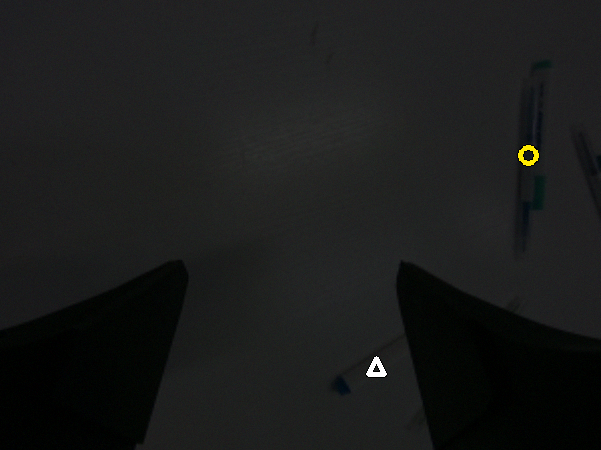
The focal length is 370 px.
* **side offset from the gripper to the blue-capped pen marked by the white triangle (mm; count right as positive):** +61
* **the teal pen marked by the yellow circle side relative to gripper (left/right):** right
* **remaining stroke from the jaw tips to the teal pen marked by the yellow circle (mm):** 158
